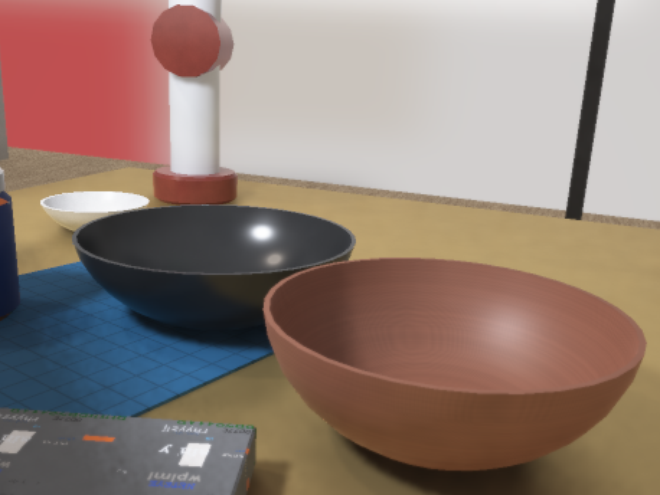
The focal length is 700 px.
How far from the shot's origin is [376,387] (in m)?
0.27

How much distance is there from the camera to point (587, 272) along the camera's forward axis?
2.156ft

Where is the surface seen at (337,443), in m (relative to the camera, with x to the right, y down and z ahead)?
(0.004, 0.097, 0.343)

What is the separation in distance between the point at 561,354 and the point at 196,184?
0.56 meters

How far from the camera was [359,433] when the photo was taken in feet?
0.97

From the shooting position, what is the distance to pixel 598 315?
14.65 inches

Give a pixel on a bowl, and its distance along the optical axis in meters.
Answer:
(205, 252), 0.575 meters

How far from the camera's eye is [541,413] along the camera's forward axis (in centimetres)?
26.8

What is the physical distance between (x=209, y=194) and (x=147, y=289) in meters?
0.45

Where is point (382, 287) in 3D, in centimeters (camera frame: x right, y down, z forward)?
(3.2, 2.5, 43.2)

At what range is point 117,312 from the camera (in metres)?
0.49

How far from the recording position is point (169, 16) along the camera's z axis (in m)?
0.81

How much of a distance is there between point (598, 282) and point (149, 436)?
460 millimetres

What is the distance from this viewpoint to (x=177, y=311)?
1.403ft
